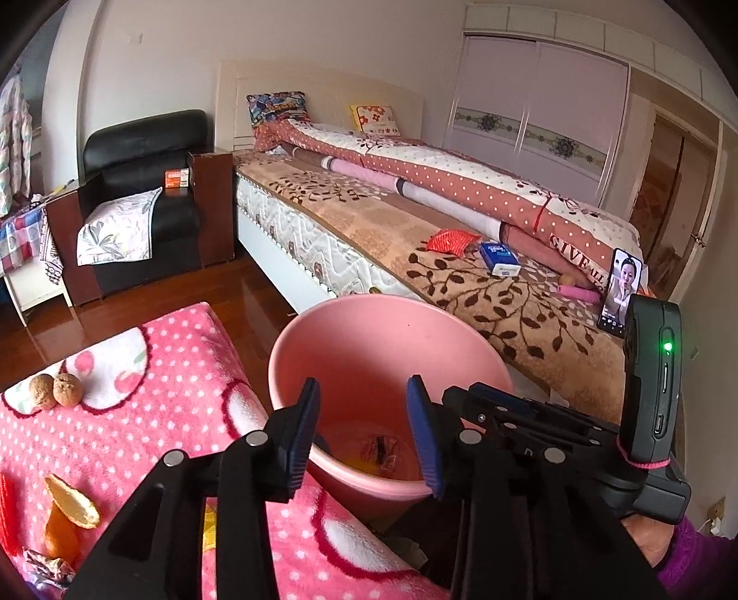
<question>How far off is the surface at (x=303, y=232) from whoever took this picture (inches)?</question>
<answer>29.7 in.</answer>
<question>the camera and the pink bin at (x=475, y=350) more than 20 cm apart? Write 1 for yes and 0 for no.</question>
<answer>1</answer>
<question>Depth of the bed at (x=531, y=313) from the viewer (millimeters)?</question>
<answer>Approximately 387 mm.</answer>
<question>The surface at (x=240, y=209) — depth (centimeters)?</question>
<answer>It's roughly 117.6 cm from the lens.</answer>
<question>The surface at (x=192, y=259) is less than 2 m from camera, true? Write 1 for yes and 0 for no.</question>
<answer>1</answer>
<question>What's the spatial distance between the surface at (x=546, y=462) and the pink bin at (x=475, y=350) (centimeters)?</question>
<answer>I'd say 24.5 cm.</answer>
